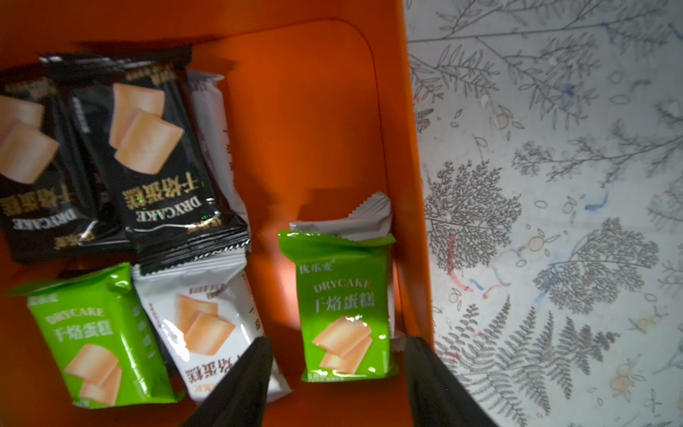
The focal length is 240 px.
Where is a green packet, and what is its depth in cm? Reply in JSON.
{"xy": [340, 265], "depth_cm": 11.3}
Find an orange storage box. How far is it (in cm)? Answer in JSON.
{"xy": [311, 61], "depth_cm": 12.2}
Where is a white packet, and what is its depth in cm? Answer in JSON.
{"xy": [205, 285], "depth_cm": 11.1}
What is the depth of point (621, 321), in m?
0.157
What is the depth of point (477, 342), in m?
0.157
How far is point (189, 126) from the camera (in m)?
0.098
